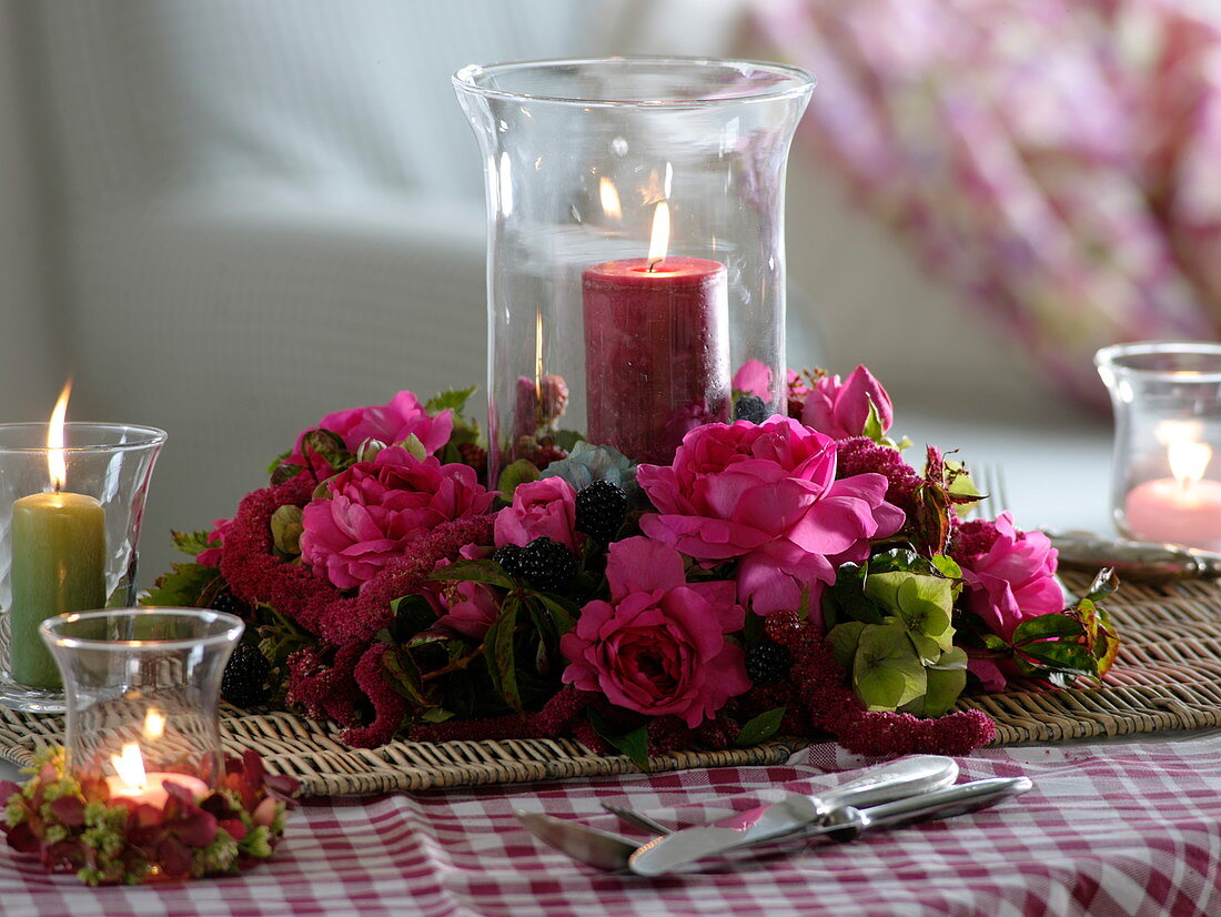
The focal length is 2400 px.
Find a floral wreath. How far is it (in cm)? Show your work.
Location: (636, 582)
Endpoints: (168, 574), (1112, 588)
Apparent span = √((1112 − 168)² + (588 − 574)²) = 944 px
Actual span ≈ 44.3 cm
Distance = focal length × actual span / apparent span = 2400 × 44.3 / 944 = 112.6 cm
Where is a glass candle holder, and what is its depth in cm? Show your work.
Location: (633, 245)
Endpoints: (603, 443), (655, 59)
Apparent span = √((655 − 603)² + (443 − 59)²) = 388 px
Actual span ≈ 19.1 cm
Distance = focal length × actual span / apparent span = 2400 × 19.1 / 388 = 118.1 cm
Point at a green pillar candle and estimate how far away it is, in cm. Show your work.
Location: (52, 575)
Endpoints: (26, 685), (70, 494)
Apparent span = √((70 − 26)² + (685 − 494)²) = 196 px
Actual span ≈ 9.2 cm
Distance = focal length × actual span / apparent span = 2400 × 9.2 / 196 = 112.7 cm
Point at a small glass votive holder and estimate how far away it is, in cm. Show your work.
Location: (144, 696)
Endpoints: (130, 608), (159, 806)
Apparent span = √((159 − 130)² + (806 − 608)²) = 200 px
Actual span ≈ 8.0 cm
Distance = focal length × actual span / apparent span = 2400 × 8.0 / 200 = 96.0 cm
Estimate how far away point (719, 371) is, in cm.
118.4
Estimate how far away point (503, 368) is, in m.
1.219
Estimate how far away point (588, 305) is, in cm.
117.6
